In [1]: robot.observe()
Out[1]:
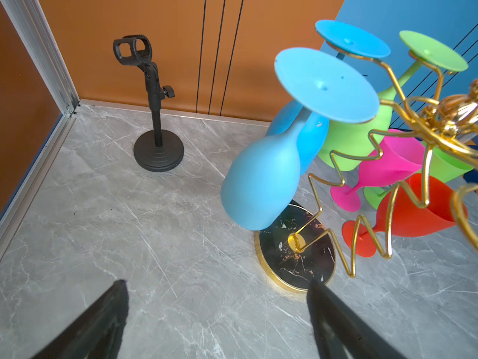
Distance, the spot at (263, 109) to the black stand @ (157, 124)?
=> Roughly 33.4 centimetres.
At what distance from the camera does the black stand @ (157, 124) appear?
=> It's 38.7 centimetres away.
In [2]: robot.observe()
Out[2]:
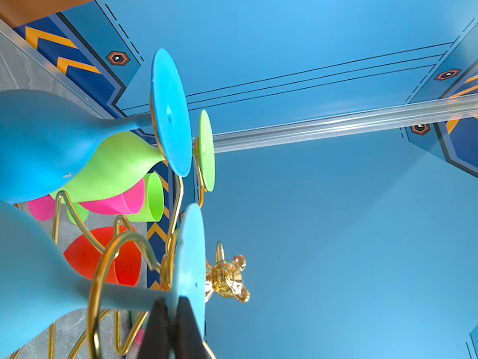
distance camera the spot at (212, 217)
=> Roughly 91.8 centimetres from the viewpoint.
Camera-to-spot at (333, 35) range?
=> I'd say 57.2 centimetres.
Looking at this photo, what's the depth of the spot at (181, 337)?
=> I'd estimate 7.7 centimetres.
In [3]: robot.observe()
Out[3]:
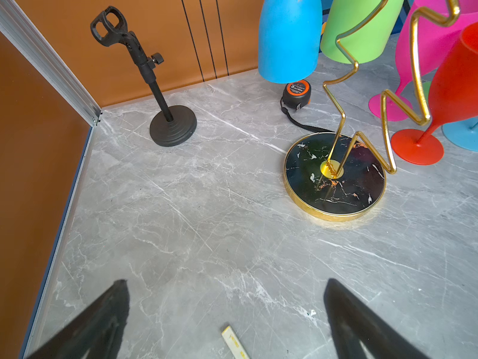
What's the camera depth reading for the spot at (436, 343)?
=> I'd say 24.4 centimetres.
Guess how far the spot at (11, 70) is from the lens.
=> 37.3 centimetres from the camera.
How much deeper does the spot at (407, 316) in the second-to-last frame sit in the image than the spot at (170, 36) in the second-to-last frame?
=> Roughly 33.2 centimetres.
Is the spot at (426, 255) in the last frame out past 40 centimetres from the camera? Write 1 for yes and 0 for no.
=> 0
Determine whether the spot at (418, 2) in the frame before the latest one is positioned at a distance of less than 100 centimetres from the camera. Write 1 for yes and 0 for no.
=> 1
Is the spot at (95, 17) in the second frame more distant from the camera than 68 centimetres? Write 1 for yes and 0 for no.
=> 0
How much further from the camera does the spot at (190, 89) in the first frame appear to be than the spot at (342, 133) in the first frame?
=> Looks like 21.0 centimetres.
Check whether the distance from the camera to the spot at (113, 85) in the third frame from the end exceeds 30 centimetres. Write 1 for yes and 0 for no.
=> 1
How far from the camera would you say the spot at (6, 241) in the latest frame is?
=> I'd estimate 31.7 centimetres.
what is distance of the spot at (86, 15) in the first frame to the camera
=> Roughly 37.4 centimetres from the viewpoint.
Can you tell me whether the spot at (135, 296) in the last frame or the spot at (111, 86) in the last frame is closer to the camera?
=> The spot at (135, 296) in the last frame.
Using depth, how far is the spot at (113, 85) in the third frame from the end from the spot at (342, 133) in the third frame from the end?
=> Around 53.9 centimetres.
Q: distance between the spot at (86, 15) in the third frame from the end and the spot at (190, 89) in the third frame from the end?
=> That's roughly 24.9 centimetres.
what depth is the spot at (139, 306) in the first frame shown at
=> The camera is 29.5 centimetres from the spot at (139, 306) in the first frame shown.
